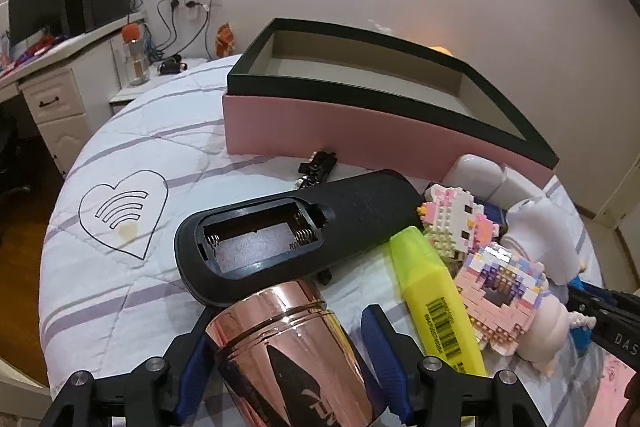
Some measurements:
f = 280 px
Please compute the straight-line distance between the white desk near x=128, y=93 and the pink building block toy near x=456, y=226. My estimate is 44.2 inches.
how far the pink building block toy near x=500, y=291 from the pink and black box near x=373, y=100 roughly 5.1 inches
